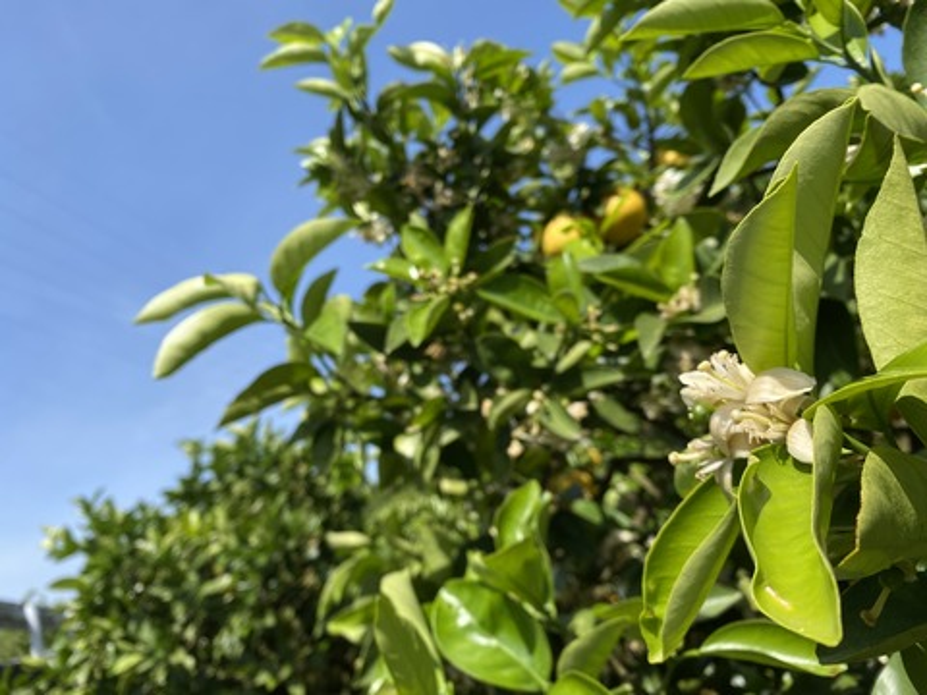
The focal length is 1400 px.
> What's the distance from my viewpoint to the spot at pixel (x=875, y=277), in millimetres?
523 mm
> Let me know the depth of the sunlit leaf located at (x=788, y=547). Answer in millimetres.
485 mm
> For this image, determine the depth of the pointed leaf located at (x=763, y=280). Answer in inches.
20.9 in
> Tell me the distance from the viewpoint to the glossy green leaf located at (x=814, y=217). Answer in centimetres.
53.6 cm
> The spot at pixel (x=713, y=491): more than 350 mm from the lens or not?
yes
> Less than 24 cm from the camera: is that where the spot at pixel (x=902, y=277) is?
no
